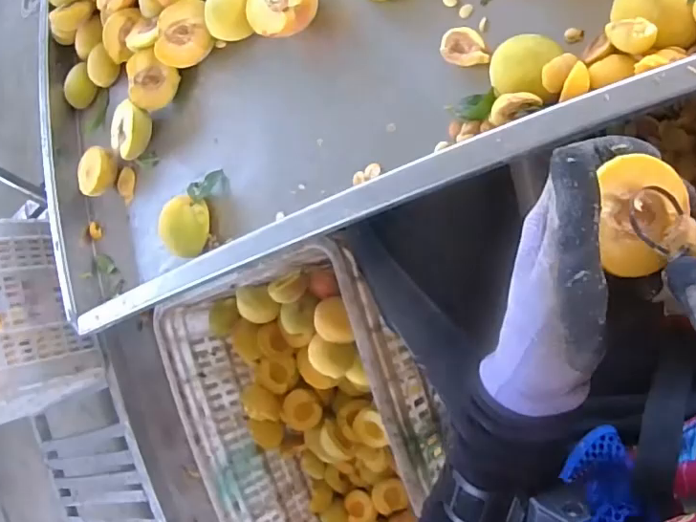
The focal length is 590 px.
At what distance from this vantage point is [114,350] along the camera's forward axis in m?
1.124

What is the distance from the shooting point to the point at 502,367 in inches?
11.38

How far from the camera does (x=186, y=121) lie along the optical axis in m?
0.600

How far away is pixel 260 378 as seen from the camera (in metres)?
0.890

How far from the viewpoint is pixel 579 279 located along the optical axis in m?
0.244

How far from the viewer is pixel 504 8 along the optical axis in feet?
1.352

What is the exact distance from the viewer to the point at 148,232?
0.640 m

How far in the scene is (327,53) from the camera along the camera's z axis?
49.8cm

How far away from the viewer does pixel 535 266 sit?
261mm
